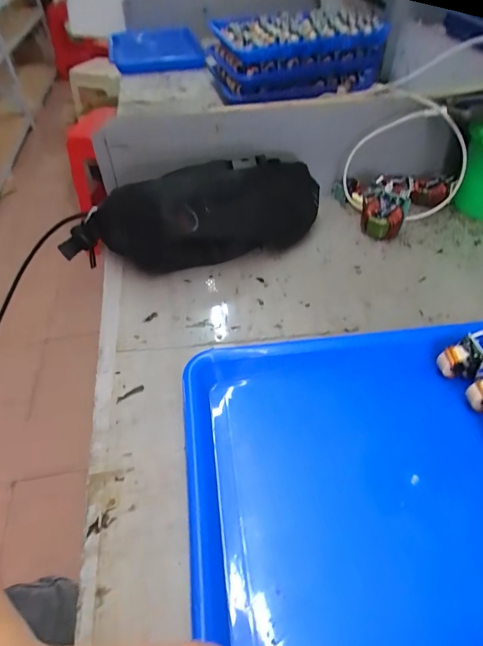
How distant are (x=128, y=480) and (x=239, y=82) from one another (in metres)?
0.735

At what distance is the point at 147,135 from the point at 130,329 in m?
0.242

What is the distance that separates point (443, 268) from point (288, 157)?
240 mm

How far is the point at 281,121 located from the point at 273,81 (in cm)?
34.5

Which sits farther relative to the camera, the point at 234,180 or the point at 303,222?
the point at 303,222

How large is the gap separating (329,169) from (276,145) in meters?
0.086

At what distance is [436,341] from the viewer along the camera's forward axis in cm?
35.9

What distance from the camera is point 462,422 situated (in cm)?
32.8

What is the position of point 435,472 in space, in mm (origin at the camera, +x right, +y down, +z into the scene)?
(149, 115, 307)

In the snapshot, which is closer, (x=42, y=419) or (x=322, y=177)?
(x=322, y=177)

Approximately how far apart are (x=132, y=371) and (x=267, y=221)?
9.55 inches

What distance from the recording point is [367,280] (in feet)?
1.489

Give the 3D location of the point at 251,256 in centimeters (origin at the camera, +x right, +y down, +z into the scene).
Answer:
(1.2, -8.2, 48.7)

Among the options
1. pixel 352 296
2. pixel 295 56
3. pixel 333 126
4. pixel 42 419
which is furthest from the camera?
pixel 42 419

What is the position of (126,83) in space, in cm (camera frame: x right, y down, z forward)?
(-30.5, -63.6, 105.5)

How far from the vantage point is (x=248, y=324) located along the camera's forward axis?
41.1 centimetres

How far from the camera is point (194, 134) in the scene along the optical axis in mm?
487

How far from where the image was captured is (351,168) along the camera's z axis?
1.726 feet

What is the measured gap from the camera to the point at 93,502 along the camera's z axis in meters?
0.298

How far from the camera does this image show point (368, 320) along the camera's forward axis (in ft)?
1.366

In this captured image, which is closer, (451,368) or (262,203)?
(451,368)

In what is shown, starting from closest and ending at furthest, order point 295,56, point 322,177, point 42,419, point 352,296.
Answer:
point 352,296, point 322,177, point 295,56, point 42,419

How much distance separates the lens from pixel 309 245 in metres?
0.493
